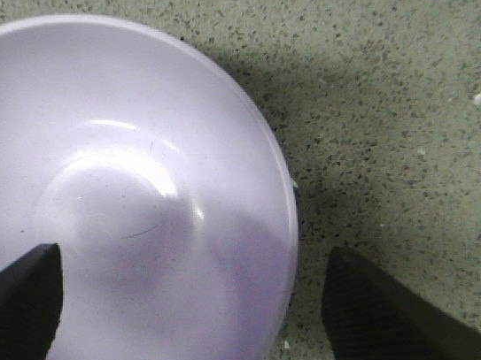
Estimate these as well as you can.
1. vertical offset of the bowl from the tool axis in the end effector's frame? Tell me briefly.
21 mm up.
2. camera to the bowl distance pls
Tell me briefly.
I'd say 176 mm.
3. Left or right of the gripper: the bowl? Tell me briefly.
Left.
